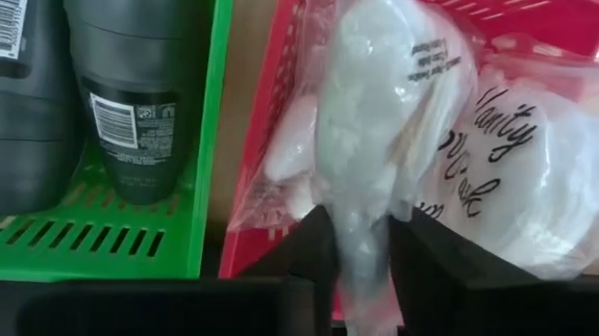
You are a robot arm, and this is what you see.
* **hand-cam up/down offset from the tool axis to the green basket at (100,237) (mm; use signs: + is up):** -24
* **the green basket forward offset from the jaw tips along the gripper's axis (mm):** 20
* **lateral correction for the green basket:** left
